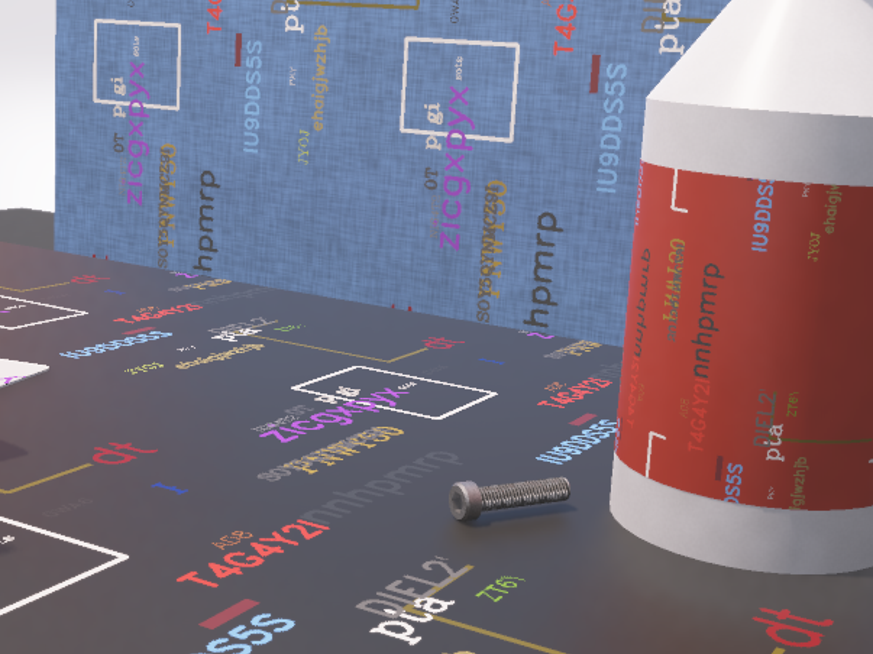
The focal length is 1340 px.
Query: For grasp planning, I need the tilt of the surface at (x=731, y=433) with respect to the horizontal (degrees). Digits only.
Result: 90
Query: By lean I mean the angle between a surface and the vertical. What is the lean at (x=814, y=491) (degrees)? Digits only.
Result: 0
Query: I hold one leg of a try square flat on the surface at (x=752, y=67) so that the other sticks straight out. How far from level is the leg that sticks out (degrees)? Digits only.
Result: 37
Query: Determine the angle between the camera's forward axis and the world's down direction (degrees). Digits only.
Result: 78
